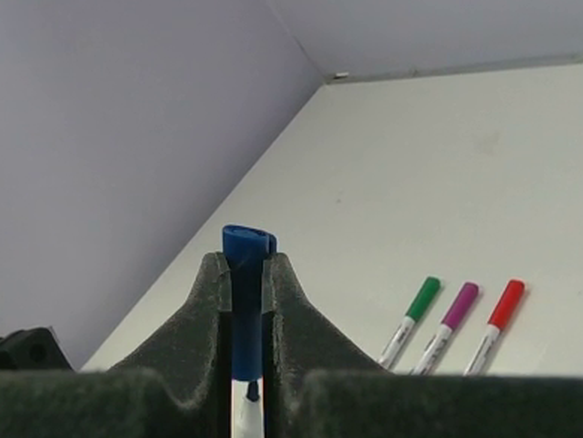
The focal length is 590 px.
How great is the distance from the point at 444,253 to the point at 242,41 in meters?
0.51

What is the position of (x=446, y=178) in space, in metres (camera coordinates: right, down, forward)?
(0.154, -0.041, 0.600)

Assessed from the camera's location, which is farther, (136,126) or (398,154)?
(136,126)

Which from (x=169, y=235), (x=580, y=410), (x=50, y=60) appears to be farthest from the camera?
(x=169, y=235)

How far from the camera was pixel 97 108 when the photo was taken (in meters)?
0.77

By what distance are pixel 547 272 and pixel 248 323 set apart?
0.39 metres

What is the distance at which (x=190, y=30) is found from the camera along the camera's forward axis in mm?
826

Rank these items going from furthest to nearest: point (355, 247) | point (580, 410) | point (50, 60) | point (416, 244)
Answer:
point (50, 60) → point (355, 247) → point (416, 244) → point (580, 410)

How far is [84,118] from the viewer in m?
0.76

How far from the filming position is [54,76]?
2.383 ft

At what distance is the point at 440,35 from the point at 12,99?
1.764ft

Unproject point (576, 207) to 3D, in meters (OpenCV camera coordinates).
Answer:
(0.227, -0.010, 0.481)

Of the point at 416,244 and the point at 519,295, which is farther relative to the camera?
the point at 416,244

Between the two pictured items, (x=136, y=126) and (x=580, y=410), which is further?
(x=136, y=126)

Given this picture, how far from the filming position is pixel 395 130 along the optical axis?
28.24 inches

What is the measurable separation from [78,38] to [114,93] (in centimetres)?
8.4

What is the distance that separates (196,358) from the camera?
0.269ft

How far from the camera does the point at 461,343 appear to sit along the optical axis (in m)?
0.46

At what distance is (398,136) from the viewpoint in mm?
702

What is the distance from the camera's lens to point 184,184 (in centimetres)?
85.5

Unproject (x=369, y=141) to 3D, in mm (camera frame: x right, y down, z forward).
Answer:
(96, -97, 736)

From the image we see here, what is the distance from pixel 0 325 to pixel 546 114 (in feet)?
2.23

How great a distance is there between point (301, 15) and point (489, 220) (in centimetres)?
49.0
